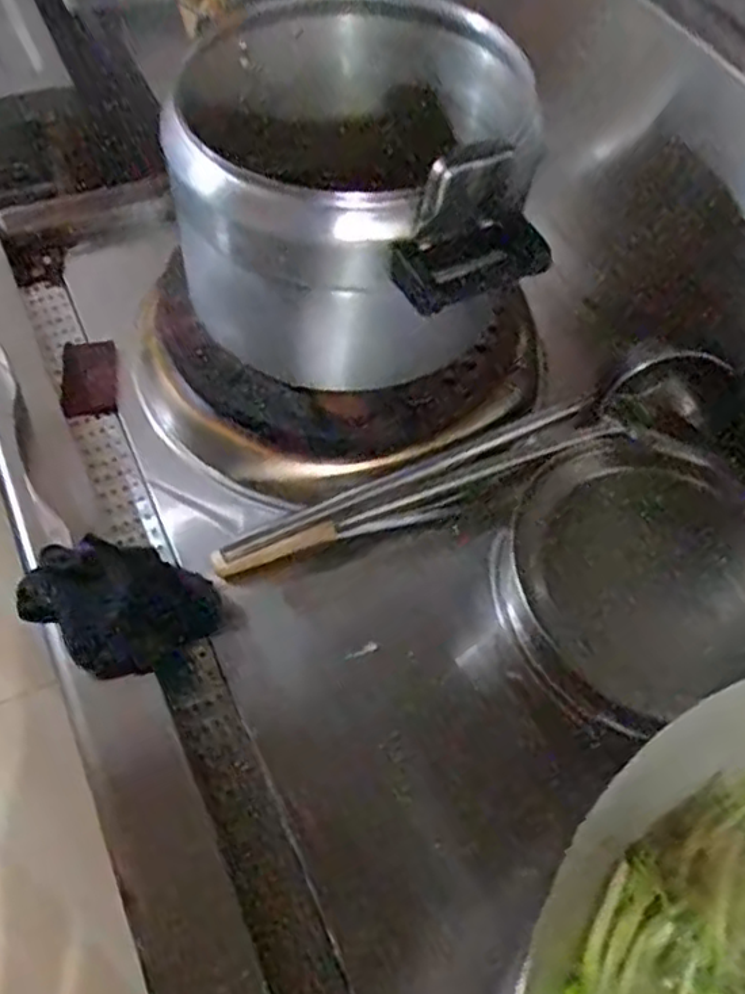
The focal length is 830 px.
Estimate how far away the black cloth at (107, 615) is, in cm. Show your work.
Endpoints: (15, 606), (224, 606)
Real size ~ 19.0 cm
Size in pixels = 224 - 15 = 209 px
Distance = focal length * real size / size in pixels = 830 * 19.0 / 209 = 75.5 cm
